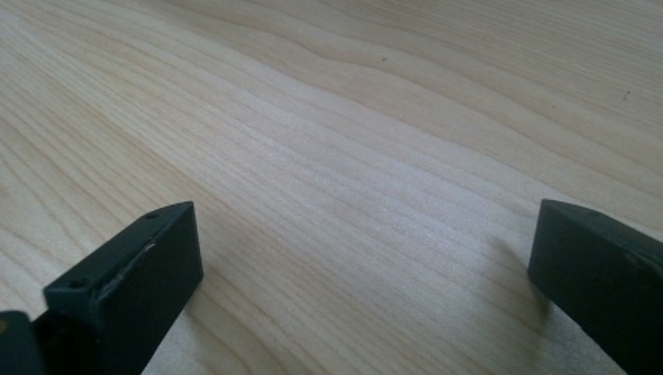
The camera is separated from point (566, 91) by 13.9 centimetres.
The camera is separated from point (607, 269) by 6.6 centimetres.
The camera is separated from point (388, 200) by 11.5 centimetres.
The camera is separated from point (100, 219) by 11.0 centimetres.
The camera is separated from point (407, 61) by 14.5 centimetres.
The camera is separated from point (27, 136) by 12.5 centimetres.
